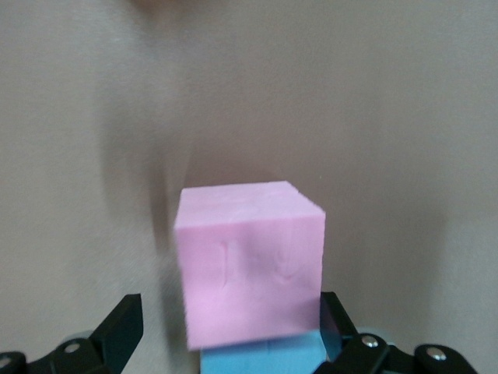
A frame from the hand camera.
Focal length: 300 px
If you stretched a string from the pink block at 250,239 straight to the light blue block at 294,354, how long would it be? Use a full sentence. The Euclidean distance from the pink block at 250,239 to the light blue block at 294,354 measures 70 mm.
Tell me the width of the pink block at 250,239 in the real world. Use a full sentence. A gripper closing on the pink block at 250,239 needs an opening of about 59 mm.
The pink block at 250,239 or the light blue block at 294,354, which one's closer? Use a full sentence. Between the light blue block at 294,354 and the pink block at 250,239, the one that comes first in depth is the pink block.
